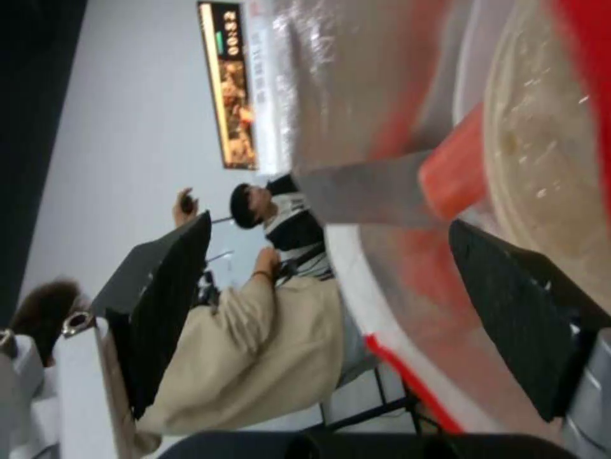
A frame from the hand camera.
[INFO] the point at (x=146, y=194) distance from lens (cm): 311.6
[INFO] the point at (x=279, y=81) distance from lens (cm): 31.8
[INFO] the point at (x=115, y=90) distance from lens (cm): 361.7
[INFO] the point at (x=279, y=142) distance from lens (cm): 33.6
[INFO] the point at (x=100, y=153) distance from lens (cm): 327.1
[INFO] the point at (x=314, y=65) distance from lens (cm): 31.6
